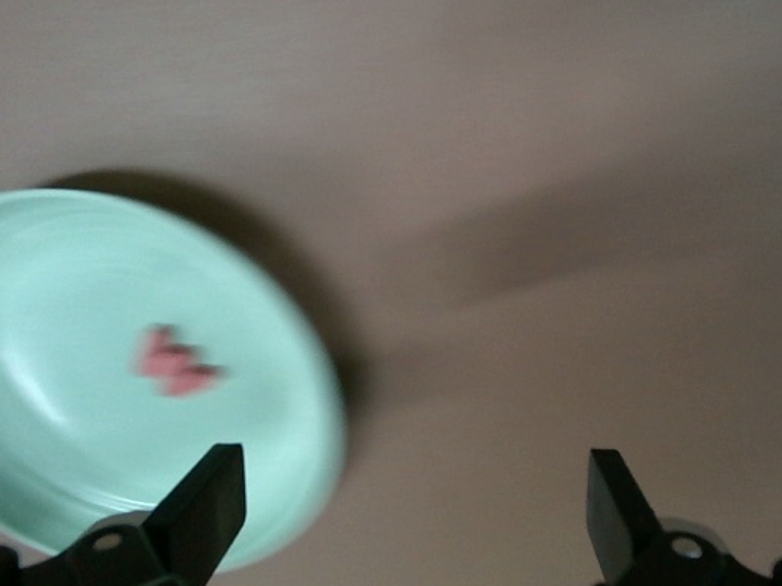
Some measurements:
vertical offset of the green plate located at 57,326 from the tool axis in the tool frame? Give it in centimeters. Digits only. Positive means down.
-2.1
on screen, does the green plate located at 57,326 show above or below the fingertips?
above
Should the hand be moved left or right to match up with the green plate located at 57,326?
left
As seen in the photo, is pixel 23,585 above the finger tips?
no
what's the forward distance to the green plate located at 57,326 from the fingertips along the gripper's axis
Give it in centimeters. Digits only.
10.4
